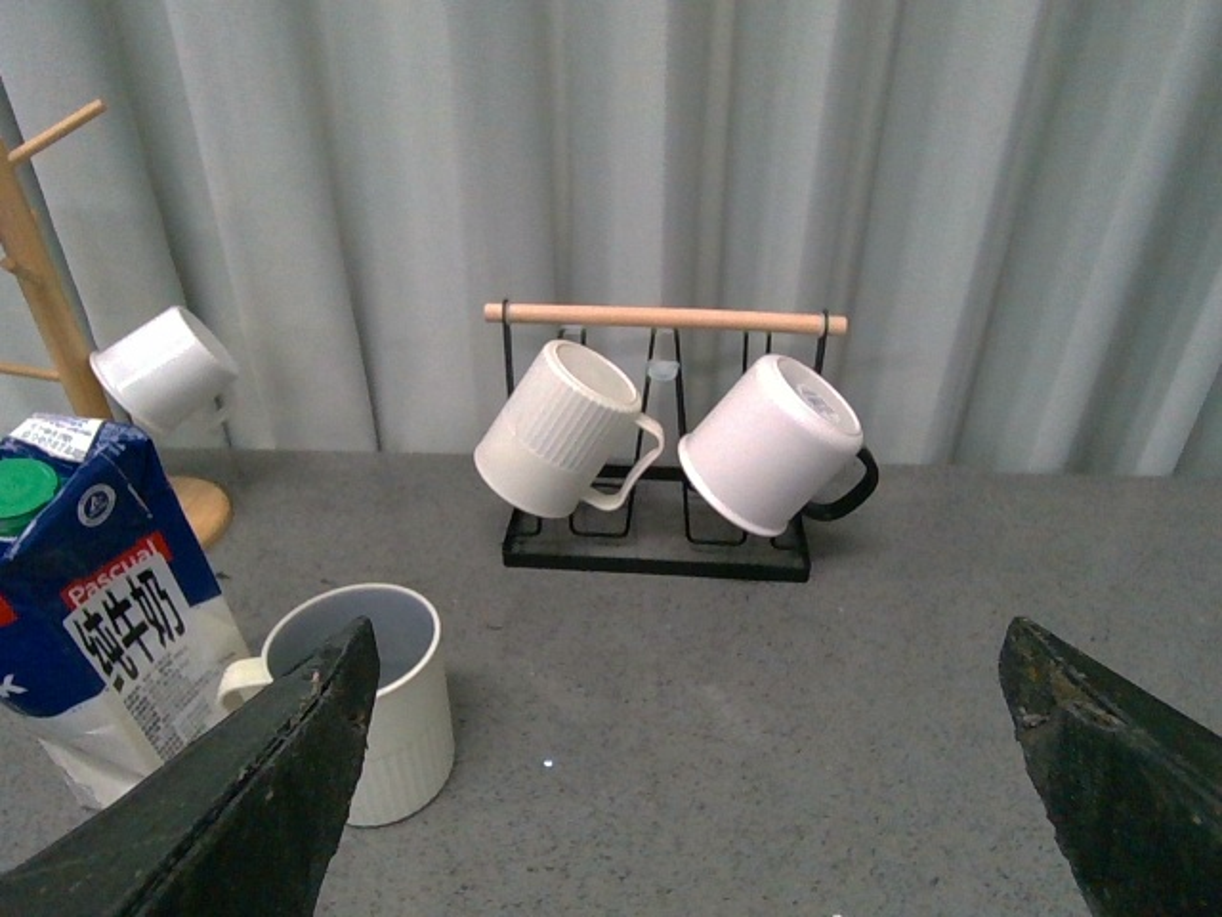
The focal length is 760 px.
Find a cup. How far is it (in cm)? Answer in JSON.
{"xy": [575, 405], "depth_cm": 47.6}
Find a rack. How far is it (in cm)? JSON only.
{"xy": [634, 539], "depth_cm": 59.2}
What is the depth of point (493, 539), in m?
0.595
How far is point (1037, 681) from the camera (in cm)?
9.1
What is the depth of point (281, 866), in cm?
7.6
